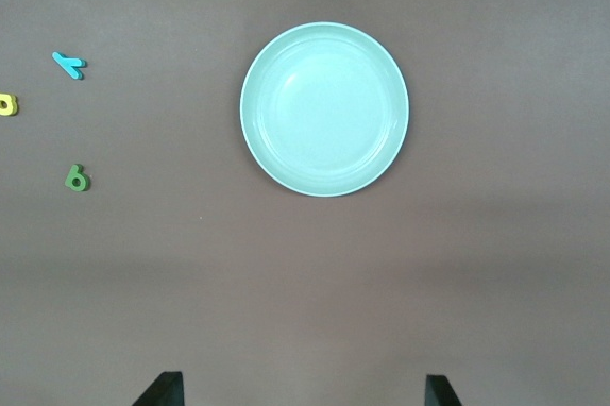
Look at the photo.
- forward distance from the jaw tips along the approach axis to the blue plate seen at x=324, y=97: 35.8 centimetres.
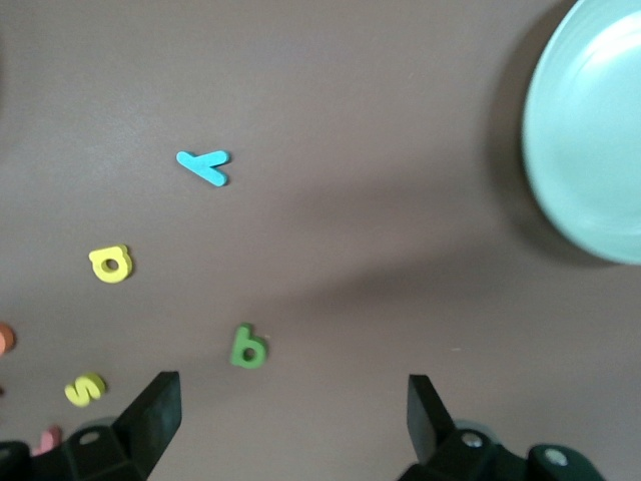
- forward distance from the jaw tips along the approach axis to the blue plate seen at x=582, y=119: 11.3 centimetres.
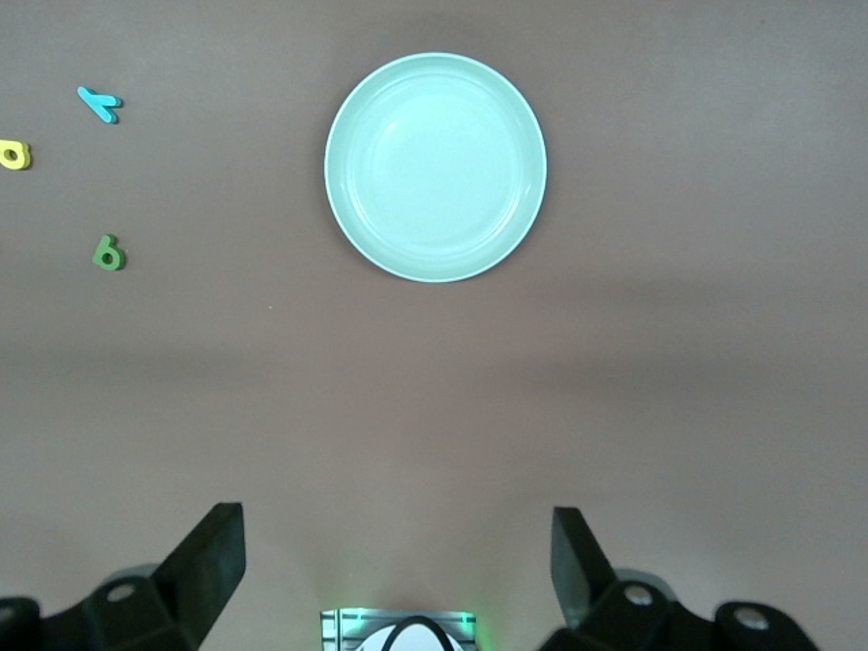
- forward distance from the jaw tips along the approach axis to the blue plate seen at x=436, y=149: 34.1 centimetres.
